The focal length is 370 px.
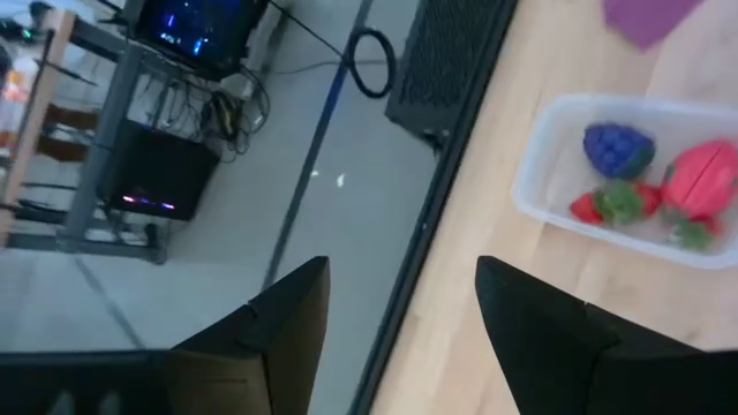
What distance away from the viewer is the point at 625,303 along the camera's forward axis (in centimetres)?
33.4

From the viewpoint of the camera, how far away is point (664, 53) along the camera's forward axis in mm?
353

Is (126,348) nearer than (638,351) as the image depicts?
No

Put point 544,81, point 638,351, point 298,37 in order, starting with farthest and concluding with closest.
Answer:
point 298,37 > point 544,81 > point 638,351

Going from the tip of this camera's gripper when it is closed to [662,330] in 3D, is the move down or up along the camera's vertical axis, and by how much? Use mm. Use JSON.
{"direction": "down", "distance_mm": 83}

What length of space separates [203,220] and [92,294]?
5.213 feet

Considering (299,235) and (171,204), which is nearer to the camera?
(299,235)

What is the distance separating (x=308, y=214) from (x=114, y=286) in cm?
208.9

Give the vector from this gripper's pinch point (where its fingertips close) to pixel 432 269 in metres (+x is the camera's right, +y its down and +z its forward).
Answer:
(0.063, 0.050, 0.337)

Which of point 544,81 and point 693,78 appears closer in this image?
point 693,78

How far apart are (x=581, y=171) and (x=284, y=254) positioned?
162.1 cm

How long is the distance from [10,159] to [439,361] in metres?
2.225

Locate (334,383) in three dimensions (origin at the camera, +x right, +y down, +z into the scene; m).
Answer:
(-0.153, 0.707, 1.527)

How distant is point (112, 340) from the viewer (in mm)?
2739

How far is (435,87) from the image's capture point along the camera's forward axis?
0.814 m

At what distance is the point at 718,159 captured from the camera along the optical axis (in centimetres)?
28.0

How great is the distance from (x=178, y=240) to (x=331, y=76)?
150.0cm

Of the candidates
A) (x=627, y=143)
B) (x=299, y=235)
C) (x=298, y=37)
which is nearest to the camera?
(x=627, y=143)

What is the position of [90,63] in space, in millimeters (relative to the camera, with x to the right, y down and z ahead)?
(-1620, -848, 2122)

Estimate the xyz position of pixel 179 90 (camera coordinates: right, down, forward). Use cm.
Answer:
(-123.0, -77.1, 236.3)

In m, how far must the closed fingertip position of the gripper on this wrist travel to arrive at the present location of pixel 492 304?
0.026

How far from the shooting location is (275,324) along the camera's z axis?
6.6 centimetres

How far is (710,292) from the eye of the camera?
0.303 meters

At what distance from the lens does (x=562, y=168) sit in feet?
1.263

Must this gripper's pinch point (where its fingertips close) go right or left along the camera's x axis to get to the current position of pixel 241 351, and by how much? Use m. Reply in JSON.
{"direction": "left", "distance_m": 0.030}

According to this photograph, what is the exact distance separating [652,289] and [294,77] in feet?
6.624

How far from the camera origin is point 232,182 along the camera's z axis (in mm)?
2210
